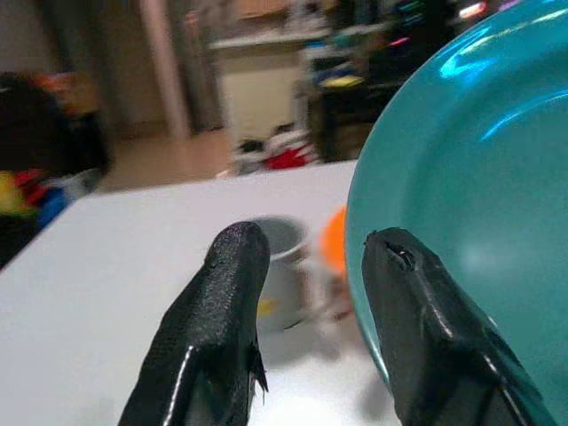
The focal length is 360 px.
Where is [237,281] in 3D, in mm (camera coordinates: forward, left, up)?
(71, 10, -13)

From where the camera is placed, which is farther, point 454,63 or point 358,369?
point 358,369

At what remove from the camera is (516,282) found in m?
0.131

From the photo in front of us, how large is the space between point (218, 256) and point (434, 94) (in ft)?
0.398

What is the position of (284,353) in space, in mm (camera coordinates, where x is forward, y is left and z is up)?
(310, 4, -119)

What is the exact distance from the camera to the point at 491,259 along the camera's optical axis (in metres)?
0.138

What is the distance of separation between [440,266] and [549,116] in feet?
0.364

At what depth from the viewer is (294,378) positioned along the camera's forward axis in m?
0.286

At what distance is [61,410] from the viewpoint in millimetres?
286

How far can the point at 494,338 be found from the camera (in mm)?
66

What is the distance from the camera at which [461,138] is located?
0.153m

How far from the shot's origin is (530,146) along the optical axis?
145 mm

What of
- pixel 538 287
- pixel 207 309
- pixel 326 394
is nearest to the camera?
pixel 207 309

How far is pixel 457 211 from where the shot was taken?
0.149 metres

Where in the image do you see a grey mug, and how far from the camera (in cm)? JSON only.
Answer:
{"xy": [281, 265], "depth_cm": 30.0}

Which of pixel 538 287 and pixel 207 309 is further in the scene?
pixel 538 287

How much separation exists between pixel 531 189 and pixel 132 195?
2.465ft
